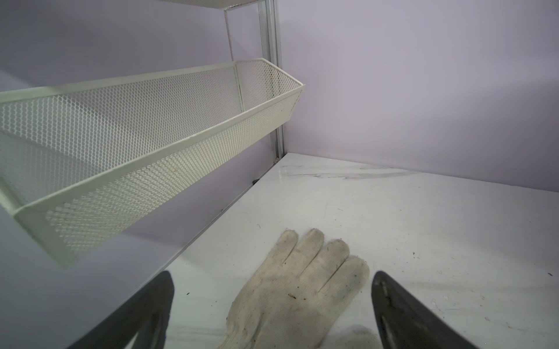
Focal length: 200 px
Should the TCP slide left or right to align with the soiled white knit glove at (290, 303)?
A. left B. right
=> B
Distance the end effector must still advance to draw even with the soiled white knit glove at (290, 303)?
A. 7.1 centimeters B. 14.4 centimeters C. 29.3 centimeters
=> A
